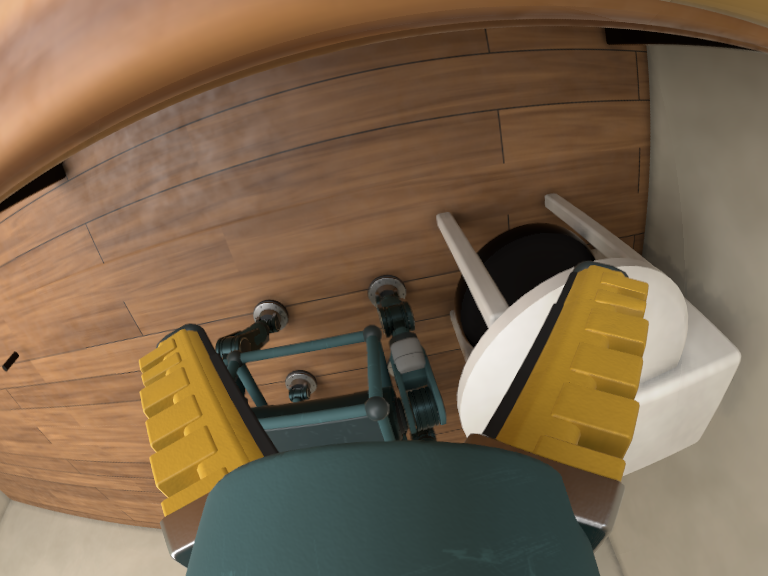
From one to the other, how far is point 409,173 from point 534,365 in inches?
31.85

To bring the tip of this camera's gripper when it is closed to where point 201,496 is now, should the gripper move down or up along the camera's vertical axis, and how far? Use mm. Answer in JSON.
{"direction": "down", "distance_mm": 23}

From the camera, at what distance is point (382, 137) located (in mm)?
791

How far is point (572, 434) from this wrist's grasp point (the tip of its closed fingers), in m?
0.069

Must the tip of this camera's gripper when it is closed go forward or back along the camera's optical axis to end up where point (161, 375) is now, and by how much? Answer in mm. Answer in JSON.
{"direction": "back", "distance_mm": 25}

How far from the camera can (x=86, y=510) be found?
5.672 feet

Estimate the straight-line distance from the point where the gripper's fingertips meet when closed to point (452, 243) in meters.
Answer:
0.646

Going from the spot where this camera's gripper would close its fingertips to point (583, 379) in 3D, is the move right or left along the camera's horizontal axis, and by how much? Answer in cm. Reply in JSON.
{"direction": "right", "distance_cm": 3.8}

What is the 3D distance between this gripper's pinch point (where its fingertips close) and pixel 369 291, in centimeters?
84.5

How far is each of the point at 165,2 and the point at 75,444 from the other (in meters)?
2.082

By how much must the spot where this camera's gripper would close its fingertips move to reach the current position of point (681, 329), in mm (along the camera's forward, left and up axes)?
(383, -493, -54)

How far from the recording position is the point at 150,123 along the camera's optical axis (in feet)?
2.363

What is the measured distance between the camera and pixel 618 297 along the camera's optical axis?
8.4cm

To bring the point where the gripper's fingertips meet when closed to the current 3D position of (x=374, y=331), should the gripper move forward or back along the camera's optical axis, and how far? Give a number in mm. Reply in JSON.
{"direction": "forward", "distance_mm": 532}

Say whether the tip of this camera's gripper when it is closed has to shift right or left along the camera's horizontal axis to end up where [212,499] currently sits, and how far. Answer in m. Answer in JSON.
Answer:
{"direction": "left", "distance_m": 0.026}

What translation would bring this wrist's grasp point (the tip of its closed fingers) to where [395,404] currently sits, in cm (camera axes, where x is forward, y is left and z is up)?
(50.9, -1.8, -18.2)

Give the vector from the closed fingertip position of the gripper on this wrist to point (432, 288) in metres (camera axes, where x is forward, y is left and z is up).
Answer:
(0.876, -0.125, 0.013)

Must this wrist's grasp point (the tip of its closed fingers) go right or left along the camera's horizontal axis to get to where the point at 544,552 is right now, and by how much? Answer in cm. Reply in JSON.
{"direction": "right", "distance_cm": 1.7}

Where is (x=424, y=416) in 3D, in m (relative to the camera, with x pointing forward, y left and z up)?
(0.611, -0.067, -0.214)
